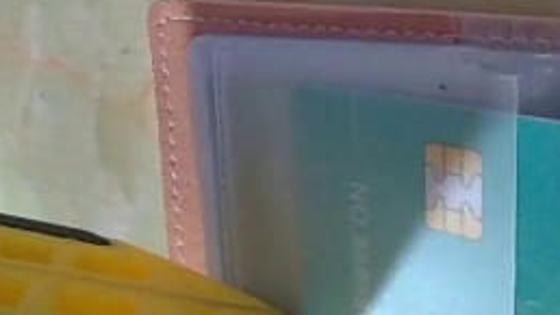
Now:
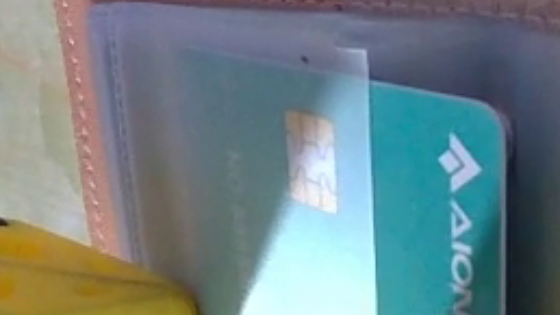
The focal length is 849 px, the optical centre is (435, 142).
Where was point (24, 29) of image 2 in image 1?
[87, 43]
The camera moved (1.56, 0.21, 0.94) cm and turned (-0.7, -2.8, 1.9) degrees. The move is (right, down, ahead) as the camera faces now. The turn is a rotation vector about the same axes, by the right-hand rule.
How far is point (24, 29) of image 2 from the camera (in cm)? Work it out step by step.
Same point in image 1: (87, 43)
Lens distortion: small
With the camera's turn undone = (87, 43) rotated by (0.7, 2.8, -1.9) degrees = (131, 45)
Shift in x = 131 - 24 = 107 px
Pixels from centre = 131 - 435 = -304 px
Depth = (focal length × move right - pixels from centre × move ahead) / shift = (849 × 1.56 - (-304) × 0.94) / 107 = (1324.44 - (-285.76)) / 107 = 1610.2 / 107 = 15.0 cm
